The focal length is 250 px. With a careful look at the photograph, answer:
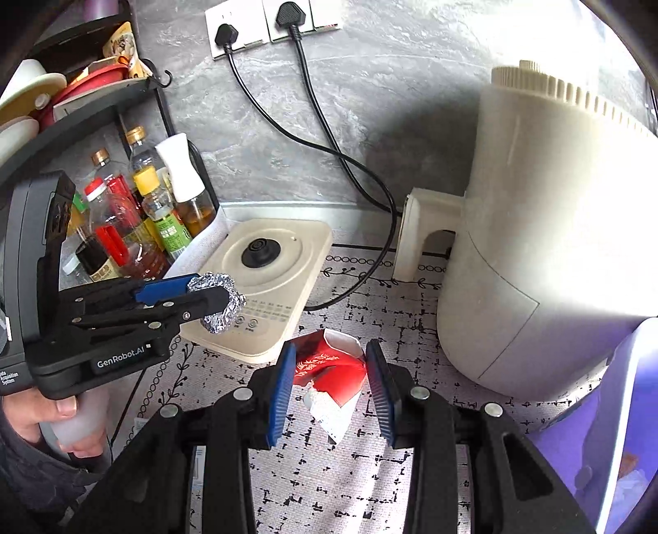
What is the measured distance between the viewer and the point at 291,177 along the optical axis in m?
0.349

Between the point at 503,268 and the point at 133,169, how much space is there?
46.3cm

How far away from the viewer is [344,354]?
0.430 feet

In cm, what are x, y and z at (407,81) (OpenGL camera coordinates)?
(8.8, 22.5, -20.7)

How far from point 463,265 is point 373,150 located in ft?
0.644

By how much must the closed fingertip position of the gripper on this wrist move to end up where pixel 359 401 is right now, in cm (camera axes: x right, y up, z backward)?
(2.8, -7.7, -9.1)

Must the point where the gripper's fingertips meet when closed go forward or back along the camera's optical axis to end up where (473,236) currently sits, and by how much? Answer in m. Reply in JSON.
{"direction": "forward", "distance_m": 0.025}

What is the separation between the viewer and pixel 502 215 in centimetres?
11.5

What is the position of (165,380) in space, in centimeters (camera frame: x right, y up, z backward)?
(-20.2, -12.2, -24.9)

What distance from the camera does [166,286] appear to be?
0.167 metres

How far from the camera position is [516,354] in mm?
143

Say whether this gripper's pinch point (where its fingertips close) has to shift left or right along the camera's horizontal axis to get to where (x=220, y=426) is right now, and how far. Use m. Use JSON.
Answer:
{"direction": "left", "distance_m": 0.033}

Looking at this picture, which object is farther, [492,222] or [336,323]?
[336,323]

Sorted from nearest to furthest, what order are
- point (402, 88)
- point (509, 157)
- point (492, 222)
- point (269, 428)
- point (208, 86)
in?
point (269, 428) < point (509, 157) < point (492, 222) < point (402, 88) < point (208, 86)

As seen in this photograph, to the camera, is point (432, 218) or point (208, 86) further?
point (208, 86)

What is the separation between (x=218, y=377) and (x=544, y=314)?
302 millimetres

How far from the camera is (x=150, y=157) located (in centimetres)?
28.3

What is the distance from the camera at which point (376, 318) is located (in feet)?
0.921

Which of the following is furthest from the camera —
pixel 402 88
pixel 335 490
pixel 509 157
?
pixel 402 88

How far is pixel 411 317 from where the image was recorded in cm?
27.6

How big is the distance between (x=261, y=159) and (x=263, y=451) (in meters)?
0.372

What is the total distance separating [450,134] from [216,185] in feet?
1.234

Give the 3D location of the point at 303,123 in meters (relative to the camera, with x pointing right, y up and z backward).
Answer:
(-0.033, 0.204, -0.280)

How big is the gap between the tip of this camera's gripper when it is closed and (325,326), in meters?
0.154

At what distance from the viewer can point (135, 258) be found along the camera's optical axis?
0.283m

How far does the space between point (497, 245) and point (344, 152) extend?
0.242 m

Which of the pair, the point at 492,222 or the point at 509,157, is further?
the point at 492,222
